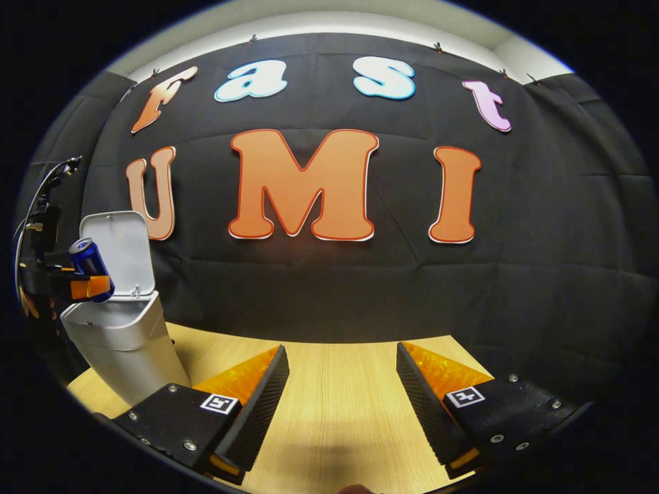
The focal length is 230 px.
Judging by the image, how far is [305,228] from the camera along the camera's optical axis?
52.2cm

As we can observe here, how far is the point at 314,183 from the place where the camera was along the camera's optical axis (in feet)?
1.621

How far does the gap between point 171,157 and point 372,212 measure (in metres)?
0.595

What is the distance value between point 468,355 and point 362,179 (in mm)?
660

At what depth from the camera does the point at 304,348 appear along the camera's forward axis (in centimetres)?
60.9

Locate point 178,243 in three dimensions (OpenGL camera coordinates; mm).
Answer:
(-446, 16, -536)

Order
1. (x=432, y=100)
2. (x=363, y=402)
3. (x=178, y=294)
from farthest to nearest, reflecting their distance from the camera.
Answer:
(x=178, y=294), (x=432, y=100), (x=363, y=402)

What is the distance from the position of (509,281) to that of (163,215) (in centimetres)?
113.8

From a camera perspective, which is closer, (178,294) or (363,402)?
(363,402)

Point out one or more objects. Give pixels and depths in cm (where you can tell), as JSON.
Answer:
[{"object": "tilted can", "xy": [90, 263]}, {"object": "light wooden table", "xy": [339, 384], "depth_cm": 44.3}]

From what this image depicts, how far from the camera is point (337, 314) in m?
0.597

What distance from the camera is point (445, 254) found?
1.784 ft

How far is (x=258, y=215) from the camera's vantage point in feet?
1.685

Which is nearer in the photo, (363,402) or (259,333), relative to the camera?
(363,402)

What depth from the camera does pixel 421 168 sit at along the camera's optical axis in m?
0.491

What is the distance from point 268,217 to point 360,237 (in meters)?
0.229

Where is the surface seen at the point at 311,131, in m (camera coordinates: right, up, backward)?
(-0.045, 0.324, -0.472)

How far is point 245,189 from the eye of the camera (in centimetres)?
49.9
